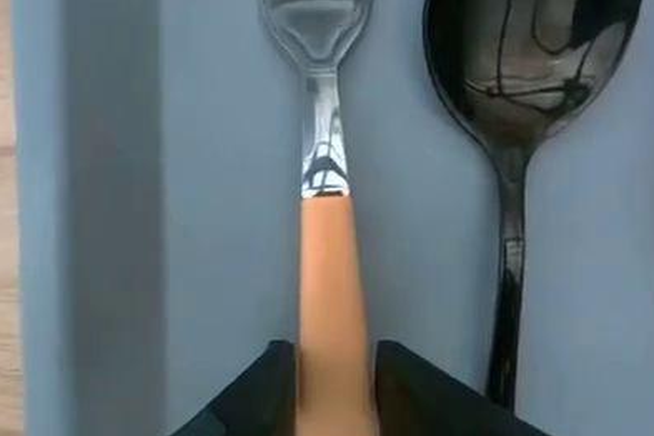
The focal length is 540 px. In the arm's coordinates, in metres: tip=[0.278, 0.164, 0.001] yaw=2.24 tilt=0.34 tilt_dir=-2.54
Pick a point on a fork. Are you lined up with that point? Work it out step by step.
Fork: pixel (325, 272)
Spot straight below the gripper: (331, 370)
Error right in the image ≈ -0.001 m
Error up in the image ≈ 0.020 m
Image right, in the arm's axes = (cos(yaw), sin(yaw)) = (cos(2.24), sin(2.24)) = (-0.620, 0.784)
Image up, in the arm's axes = (-sin(yaw), cos(yaw)) = (-0.784, -0.620)
Move = error right × image right + error up × image up = -0.001 × (-0.620, 0.784) + 0.020 × (-0.784, -0.620) = (-0.015, -0.013) m
Target = tip + move = (0.278, 0.164) + (-0.015, -0.013) = (0.263, 0.151) m
Distance to move = √((-0.015)² + (-0.013)²) = 0.01985 m
Lined up (within 0.02 m)? 0.01985 < 0.02, so yes
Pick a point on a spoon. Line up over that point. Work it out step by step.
Spoon: pixel (518, 155)
Spot straight below the gripper: (331, 370)
Error right in the image ≈ 0.038 m
Error up in the image ≈ 0.044 m
Image right, in the arm's axes = (cos(yaw), sin(yaw)) = (cos(2.24), sin(2.24)) = (-0.620, 0.784)
Image up, in the arm's axes = (-sin(yaw), cos(yaw)) = (-0.784, -0.620)
Move = error right × image right + error up × image up = 0.038 × (-0.620, 0.784) + 0.044 × (-0.784, -0.620) = (-0.058, 0.003) m
Target = tip + move = (0.278, 0.164) + (-0.058, 0.003) = (0.220, 0.167) m
Distance to move = √((-0.058)² + 0.003²) = 0.058 m
Lined up already (within 0.02 m)? 0.058 ≥ 0.02, so no
